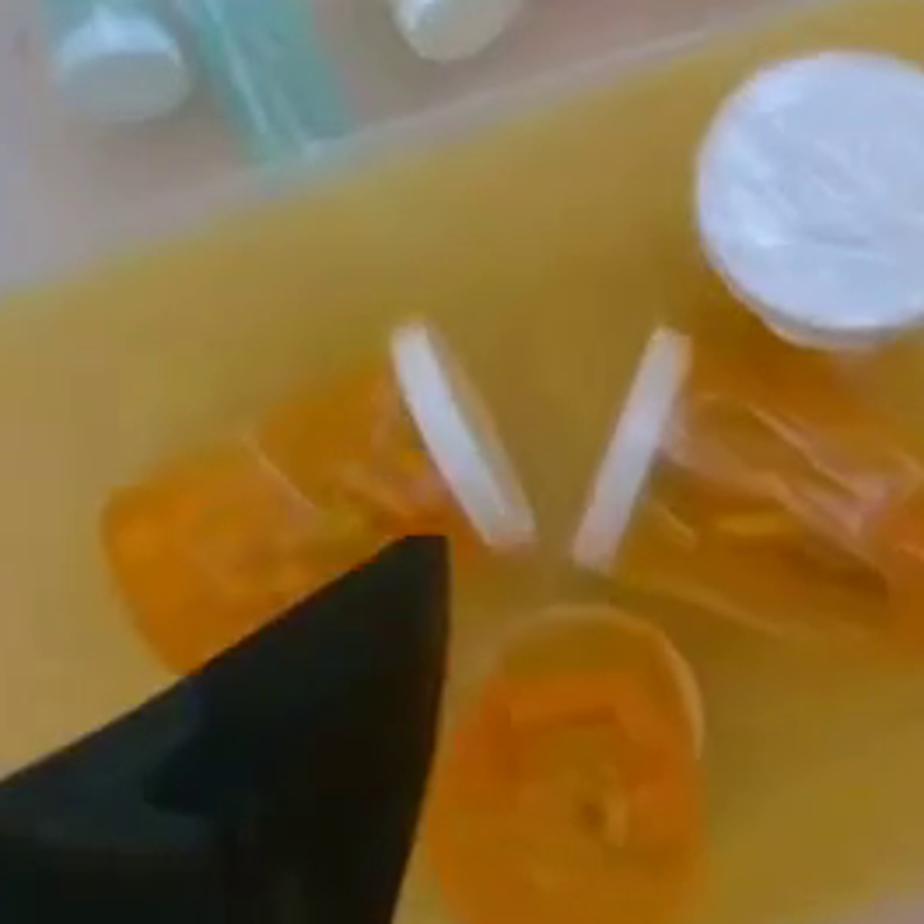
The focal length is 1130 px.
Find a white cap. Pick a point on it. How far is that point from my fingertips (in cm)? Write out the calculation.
Where the fingertips would meet: at (707, 606), depth ≈ 10.9 cm
White cap: at (852, 194), depth ≈ 17.2 cm
Ahead = object depth - fingertip depth = 17.2 - 10.9 = 6.3 cm
Right of the fingertips ≈ 2.8 cm
Down from the fingertips ≈ -5.2 cm
Straight-line distance = √(ahead² + right² + down²) = √(6.3² + 2.8² + (-5.2)²) = 8.6 cm
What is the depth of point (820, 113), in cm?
17.5
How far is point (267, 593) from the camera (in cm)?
19.3
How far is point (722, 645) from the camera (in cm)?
21.9
